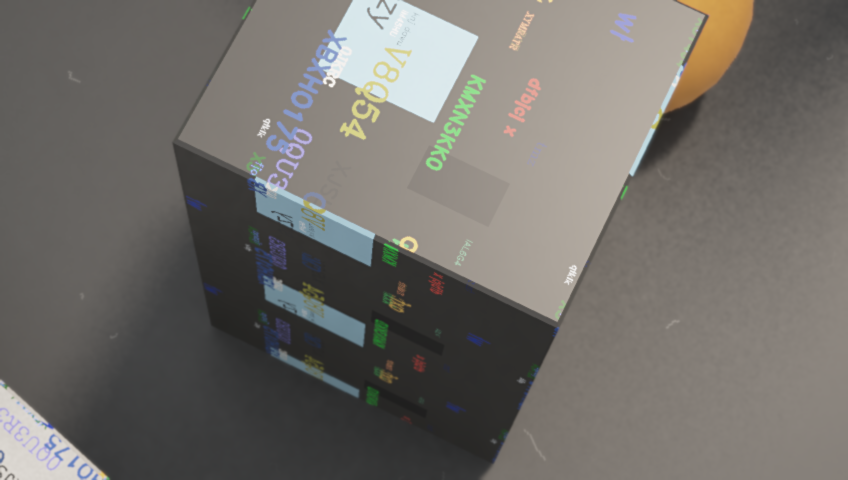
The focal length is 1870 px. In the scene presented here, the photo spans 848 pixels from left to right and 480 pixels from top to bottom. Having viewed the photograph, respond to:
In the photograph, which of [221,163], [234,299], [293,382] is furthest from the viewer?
[293,382]

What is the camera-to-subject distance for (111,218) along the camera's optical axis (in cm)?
46.2

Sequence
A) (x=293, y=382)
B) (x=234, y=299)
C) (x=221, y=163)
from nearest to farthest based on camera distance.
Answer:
(x=221, y=163), (x=234, y=299), (x=293, y=382)

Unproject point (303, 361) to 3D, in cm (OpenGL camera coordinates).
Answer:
(-2.9, -2.9, -44.3)

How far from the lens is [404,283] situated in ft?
1.13

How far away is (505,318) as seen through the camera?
1.100ft

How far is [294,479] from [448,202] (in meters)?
0.14

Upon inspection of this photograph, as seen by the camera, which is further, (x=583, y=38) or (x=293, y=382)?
(x=293, y=382)

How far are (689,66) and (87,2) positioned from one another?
0.16 m

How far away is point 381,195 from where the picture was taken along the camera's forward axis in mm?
331

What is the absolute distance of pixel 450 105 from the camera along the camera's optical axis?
1.105 ft

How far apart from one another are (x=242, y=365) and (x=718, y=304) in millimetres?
119

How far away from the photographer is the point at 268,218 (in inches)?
13.70

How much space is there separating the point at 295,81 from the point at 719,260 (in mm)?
166

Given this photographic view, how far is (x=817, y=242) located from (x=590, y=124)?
151 millimetres

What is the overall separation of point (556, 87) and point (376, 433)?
0.14 meters

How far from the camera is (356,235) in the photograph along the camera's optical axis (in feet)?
1.09

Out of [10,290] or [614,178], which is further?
[10,290]

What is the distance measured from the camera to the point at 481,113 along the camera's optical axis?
0.34 meters

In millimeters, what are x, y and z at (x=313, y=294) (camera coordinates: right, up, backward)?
(-23, -11, -383)

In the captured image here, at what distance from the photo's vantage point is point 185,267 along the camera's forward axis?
459 millimetres

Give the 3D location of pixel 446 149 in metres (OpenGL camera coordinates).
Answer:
(0.004, 0.016, -0.334)
